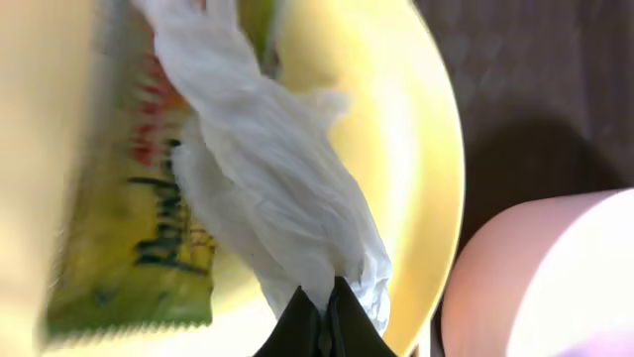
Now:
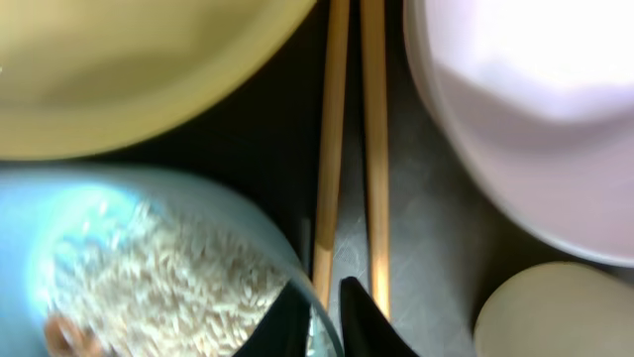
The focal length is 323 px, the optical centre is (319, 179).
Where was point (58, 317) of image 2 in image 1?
out of view
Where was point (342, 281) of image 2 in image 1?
on the gripper
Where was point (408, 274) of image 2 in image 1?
out of view
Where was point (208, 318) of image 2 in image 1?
out of view
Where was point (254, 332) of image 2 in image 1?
on the gripper
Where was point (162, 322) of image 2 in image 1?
out of view
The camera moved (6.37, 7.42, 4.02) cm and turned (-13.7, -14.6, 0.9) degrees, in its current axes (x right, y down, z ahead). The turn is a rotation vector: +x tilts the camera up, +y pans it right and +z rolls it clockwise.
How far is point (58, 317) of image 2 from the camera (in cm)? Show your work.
Same point in image 1: out of view, so can't triangulate
Estimated depth ~ 10.5 cm
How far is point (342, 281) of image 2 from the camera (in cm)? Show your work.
Same point in image 1: it moves with the camera, so can't triangulate
Estimated depth ~ 8.9 cm
